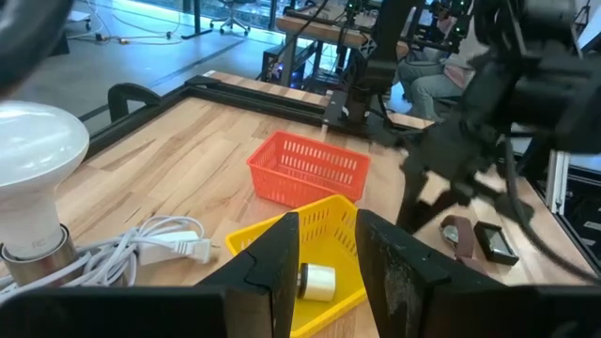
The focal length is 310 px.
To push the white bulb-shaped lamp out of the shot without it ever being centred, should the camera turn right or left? Right
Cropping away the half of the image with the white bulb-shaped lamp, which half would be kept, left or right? Right
